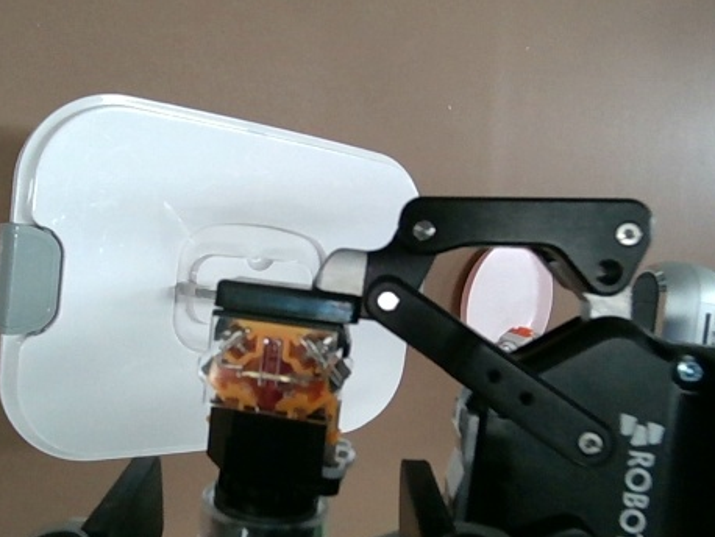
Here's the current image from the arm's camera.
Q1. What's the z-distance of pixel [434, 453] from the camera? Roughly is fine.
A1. 0.79 meters

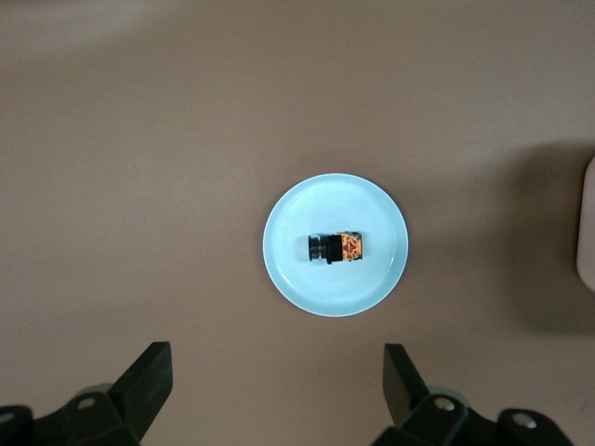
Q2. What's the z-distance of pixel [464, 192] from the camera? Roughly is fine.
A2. 0.47 meters

